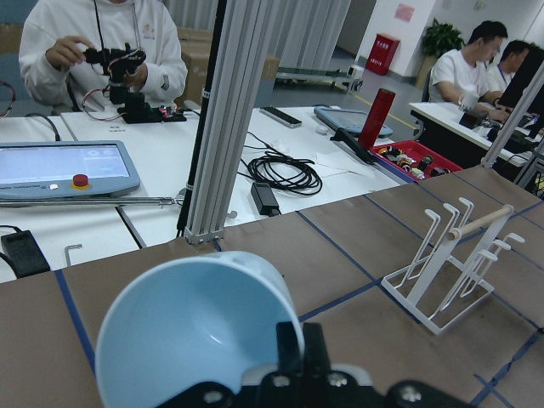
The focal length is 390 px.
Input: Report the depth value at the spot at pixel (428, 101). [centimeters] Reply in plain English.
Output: The camera is separated from the spot at pixel (428, 101) by 281.2 cm.
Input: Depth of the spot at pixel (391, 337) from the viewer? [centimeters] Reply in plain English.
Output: The photo places the spot at pixel (391, 337) at a depth of 64.4 cm.
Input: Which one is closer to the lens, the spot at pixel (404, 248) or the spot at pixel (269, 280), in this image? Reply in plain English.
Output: Out of the spot at pixel (404, 248) and the spot at pixel (269, 280), closest to the camera is the spot at pixel (269, 280).
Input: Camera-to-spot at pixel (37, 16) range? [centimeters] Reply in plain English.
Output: The spot at pixel (37, 16) is at a depth of 122.3 cm.
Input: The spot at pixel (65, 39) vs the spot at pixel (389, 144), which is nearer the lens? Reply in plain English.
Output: Looking at the spot at pixel (65, 39) and the spot at pixel (389, 144), what sits nearer the lens is the spot at pixel (65, 39).
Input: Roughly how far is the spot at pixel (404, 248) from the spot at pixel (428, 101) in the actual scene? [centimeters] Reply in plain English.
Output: The spot at pixel (428, 101) lies at a distance from the spot at pixel (404, 248) of about 226.6 cm.
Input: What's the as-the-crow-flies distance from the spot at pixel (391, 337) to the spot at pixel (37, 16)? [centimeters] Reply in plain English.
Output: A string stretched from the spot at pixel (391, 337) to the spot at pixel (37, 16) would measure 135.8 cm.
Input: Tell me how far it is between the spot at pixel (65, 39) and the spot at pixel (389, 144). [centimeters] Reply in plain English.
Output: The actual distance between the spot at pixel (65, 39) and the spot at pixel (389, 144) is close to 112.5 cm.
